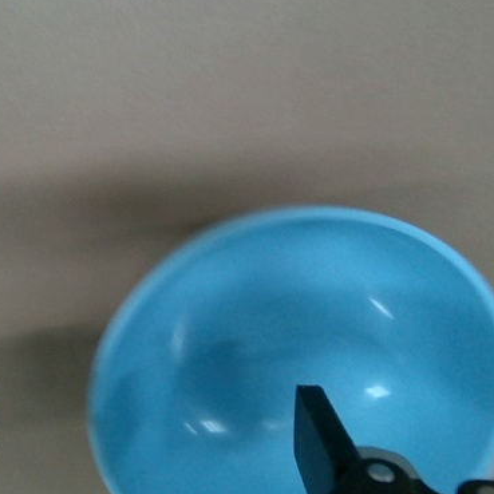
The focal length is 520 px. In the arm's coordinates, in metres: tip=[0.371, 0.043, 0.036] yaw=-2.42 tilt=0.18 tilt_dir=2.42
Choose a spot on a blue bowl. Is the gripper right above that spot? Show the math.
Blue bowl: at (348, 301)
Where the gripper would land: (147, 362)
Gap right in the picture ≈ 0.075 m
Gap up in the picture ≈ 0.014 m
Picture right, in the arm's axes = (cos(yaw), sin(yaw)) = (cos(-2.42), sin(-2.42)) = (-0.751, -0.661)
Picture up, in the arm's axes = (-sin(yaw), cos(yaw)) = (0.661, -0.751)
Move = gap right × picture right + gap up × picture up = 0.075 × (-0.751, -0.661) + 0.014 × (0.661, -0.751) = (-0.047, -0.060) m
New position = tip + move = (0.371, 0.043) + (-0.047, -0.060) = (0.324, -0.017) m
Distance to move = √((-0.047)² + (-0.060)²) = 0.076 m
Lined up (within 0.02 m)? 0.076 ≥ 0.02, so no
